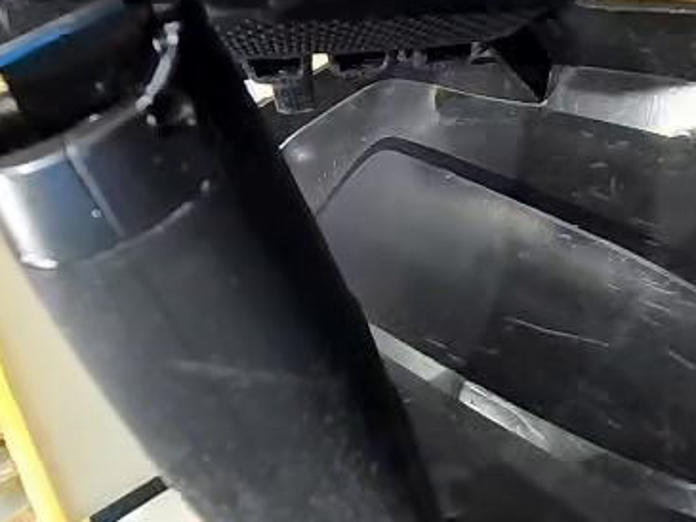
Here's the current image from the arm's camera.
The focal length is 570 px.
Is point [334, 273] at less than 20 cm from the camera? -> yes
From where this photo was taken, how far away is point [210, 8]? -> approximately 6.2 cm
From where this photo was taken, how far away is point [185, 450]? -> approximately 7.4 cm
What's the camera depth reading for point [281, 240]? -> approximately 6.6 cm
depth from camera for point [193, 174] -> approximately 5.7 cm
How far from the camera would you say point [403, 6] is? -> approximately 6.6 cm
